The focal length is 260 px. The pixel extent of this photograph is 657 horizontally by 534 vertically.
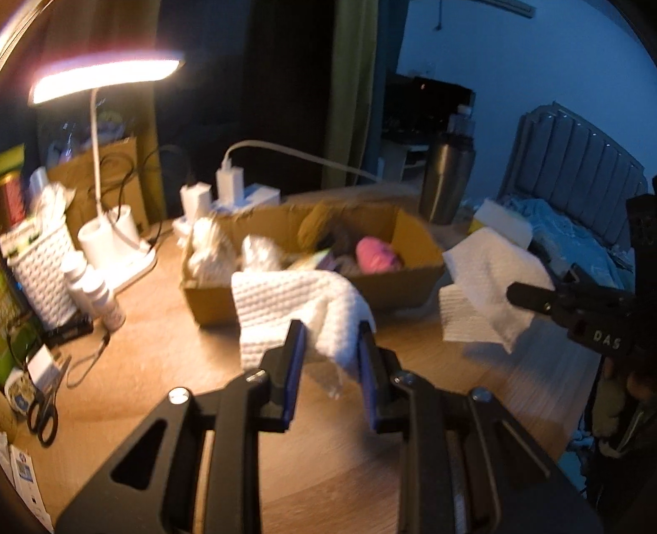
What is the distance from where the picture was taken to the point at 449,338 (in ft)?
0.701

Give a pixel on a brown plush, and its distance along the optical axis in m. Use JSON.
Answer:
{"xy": [313, 223], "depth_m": 0.288}

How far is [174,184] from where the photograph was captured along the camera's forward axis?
526 mm

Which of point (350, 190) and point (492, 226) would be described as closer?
point (492, 226)

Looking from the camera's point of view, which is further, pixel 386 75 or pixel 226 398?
pixel 386 75

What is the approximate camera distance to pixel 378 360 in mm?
89

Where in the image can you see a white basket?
(41, 271)

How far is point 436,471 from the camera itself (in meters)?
0.040

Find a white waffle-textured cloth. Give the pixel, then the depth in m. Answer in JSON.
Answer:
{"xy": [288, 300], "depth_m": 0.130}

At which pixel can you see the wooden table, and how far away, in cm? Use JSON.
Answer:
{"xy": [163, 354], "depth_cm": 20.2}

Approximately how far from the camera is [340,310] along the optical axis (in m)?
0.119

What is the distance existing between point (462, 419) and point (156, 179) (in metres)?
0.544

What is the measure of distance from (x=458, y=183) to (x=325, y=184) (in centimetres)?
67.2

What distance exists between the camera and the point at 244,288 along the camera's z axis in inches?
5.33

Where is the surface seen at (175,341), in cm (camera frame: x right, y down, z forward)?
(-15.5, 7.5, 21.8)

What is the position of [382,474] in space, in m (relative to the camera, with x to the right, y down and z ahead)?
(0.041, 0.157, 0.143)

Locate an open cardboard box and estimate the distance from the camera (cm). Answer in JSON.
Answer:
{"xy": [417, 235], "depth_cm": 29.9}

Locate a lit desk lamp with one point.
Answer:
(104,75)

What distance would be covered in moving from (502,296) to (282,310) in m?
0.167

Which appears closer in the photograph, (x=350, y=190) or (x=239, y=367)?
(x=239, y=367)

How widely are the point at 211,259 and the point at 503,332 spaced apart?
0.835ft

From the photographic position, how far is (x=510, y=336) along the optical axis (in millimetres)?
160

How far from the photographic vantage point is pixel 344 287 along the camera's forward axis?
12.7cm
